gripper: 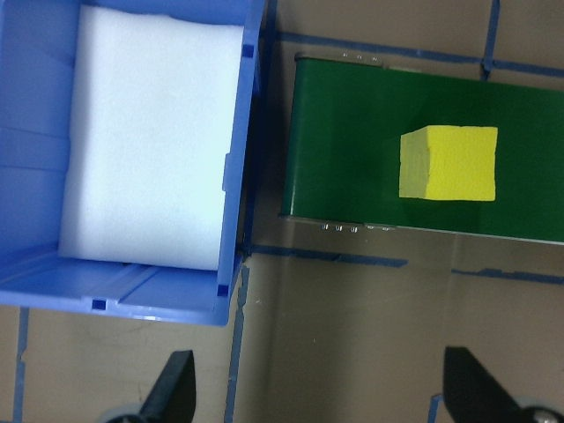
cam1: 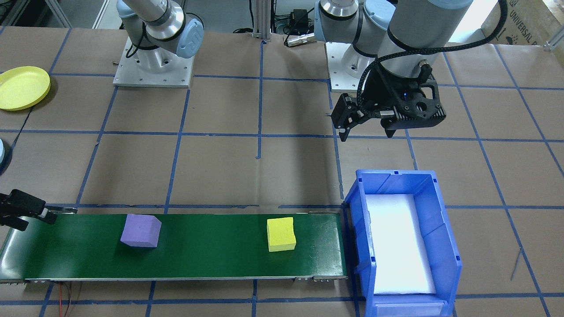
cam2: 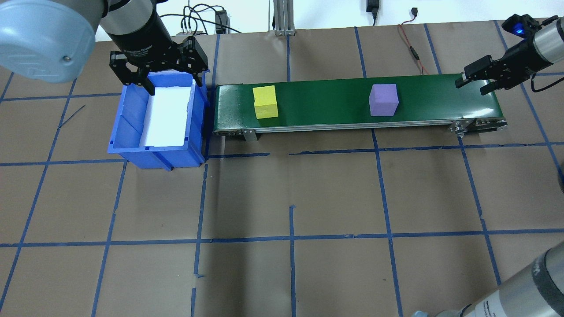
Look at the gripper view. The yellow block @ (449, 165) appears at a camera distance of 12.7 inches.
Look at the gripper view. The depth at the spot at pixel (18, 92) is 13.0 inches.
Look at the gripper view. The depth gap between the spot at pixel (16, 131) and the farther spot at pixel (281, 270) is 5.2 inches.
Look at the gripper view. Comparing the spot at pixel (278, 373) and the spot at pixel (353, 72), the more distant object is the spot at pixel (278, 373).
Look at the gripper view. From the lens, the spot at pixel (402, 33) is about 17.6 inches away.
